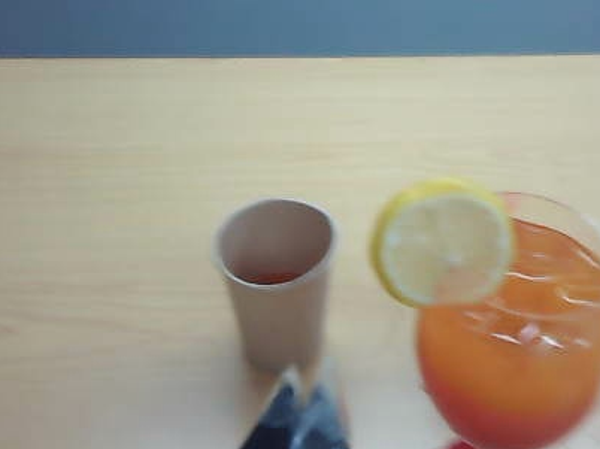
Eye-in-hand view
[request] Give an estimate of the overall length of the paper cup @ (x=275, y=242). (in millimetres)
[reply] 108 millimetres, roughly.
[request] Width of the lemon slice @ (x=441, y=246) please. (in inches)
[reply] Maybe 2.0 inches.
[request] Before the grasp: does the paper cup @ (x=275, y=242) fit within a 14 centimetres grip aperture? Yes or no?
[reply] yes
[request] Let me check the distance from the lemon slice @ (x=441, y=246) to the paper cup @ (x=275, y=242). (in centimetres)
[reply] Around 21.6 centimetres.
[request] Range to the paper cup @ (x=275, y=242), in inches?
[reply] Its depth is about 17.3 inches.
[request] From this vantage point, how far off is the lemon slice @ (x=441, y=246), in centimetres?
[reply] Somewhere near 24.2 centimetres.
